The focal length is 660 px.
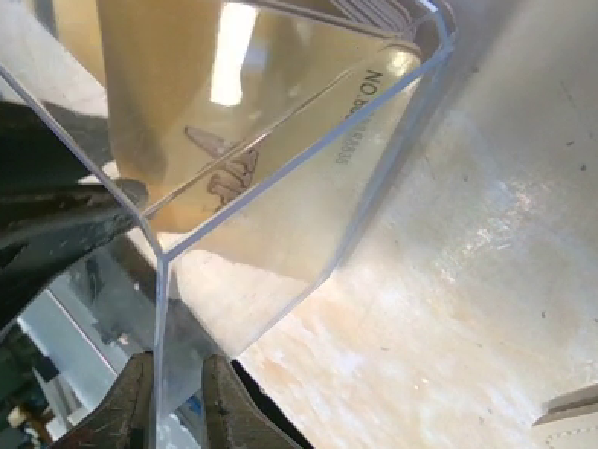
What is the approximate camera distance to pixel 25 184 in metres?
0.138

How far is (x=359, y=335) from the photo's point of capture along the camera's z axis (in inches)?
7.63

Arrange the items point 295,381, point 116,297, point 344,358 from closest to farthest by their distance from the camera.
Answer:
point 344,358 → point 295,381 → point 116,297

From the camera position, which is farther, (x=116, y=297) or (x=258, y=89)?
(x=116, y=297)

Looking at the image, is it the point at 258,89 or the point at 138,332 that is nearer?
the point at 258,89

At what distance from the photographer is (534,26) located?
10.2 centimetres

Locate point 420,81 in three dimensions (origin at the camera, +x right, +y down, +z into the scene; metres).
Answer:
(0.019, -0.023, 0.115)

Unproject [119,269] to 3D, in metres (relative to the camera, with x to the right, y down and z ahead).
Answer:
(-0.097, 0.024, 0.347)

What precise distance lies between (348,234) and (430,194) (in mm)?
31

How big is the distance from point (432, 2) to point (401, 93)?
15mm

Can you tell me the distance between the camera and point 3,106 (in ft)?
0.411

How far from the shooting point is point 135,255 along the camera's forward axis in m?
0.319

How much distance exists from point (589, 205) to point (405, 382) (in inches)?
3.60

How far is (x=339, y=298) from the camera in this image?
18.9 centimetres

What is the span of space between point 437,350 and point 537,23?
90 mm

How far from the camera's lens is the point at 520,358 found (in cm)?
14.7

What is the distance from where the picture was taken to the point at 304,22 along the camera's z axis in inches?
4.50

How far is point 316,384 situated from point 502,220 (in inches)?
5.03

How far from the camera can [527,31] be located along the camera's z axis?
0.340 ft

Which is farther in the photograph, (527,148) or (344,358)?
(344,358)

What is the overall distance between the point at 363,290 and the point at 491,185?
61 millimetres

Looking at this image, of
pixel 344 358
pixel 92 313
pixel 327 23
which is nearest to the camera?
pixel 327 23

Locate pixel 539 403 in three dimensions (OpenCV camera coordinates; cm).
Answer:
(5.2, 4.0, 15.1)
